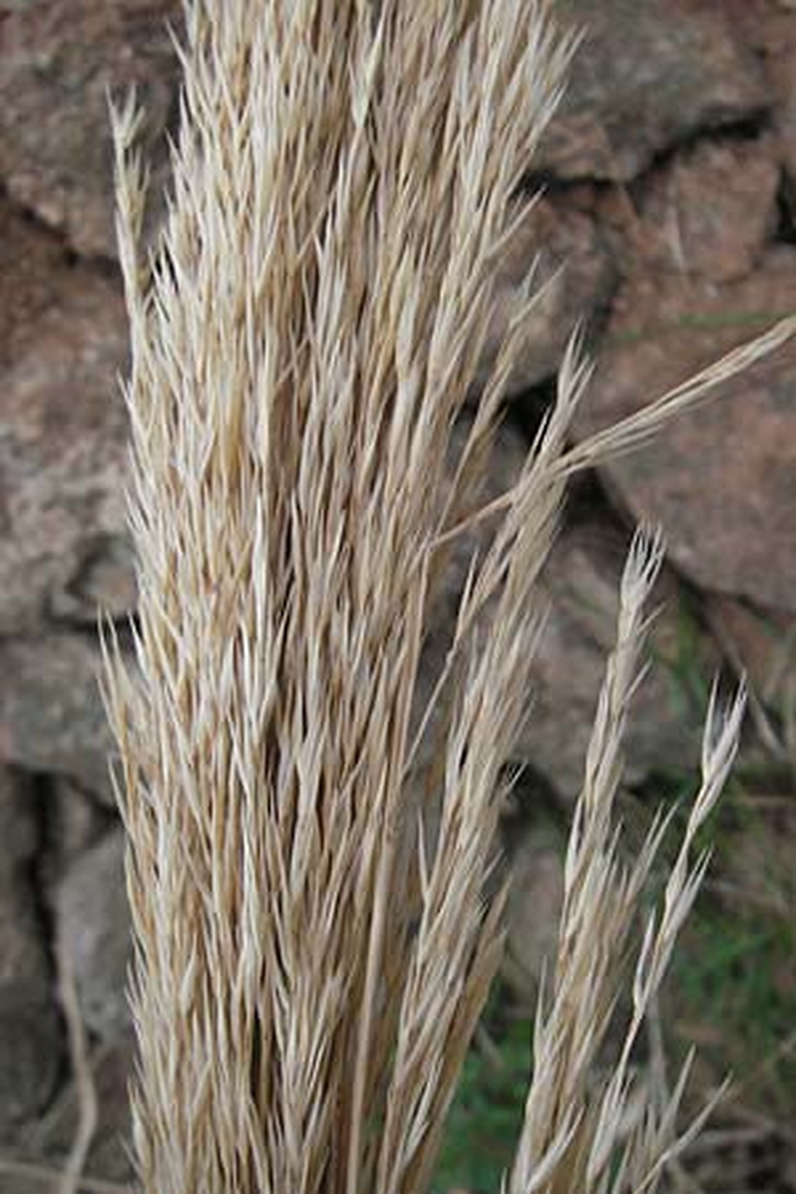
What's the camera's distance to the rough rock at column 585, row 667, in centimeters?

100.6 cm

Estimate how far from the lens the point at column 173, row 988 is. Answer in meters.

0.798 m

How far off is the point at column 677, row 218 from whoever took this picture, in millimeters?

953 mm

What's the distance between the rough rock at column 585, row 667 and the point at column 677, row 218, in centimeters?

17.6 cm

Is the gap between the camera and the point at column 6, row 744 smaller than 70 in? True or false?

true

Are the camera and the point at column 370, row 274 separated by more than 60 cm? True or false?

true

